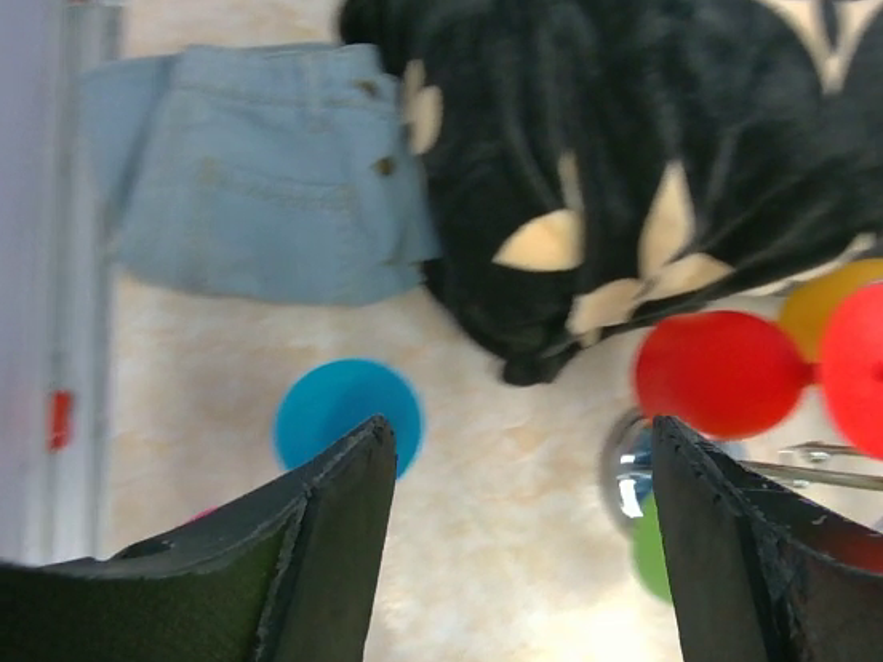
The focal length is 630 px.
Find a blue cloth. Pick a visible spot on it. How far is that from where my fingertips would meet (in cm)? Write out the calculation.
Where the fingertips would meet: at (524, 433), depth ~ 14.9 cm
Blue cloth: at (258, 171), depth ~ 48.9 cm
Forward = object depth - fingertip depth = 48.9 - 14.9 = 34.0 cm
Right of the fingertips ~ -20.7 cm
Down from the fingertips ~ -16.1 cm
Straight-line distance = sqrt(forward**2 + right**2 + down**2) = sqrt(34.0**2 + (-20.7)**2 + (-16.1)**2) = 42.9 cm
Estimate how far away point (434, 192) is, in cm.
46.4
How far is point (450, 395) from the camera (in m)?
0.542
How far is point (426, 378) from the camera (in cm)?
53.9
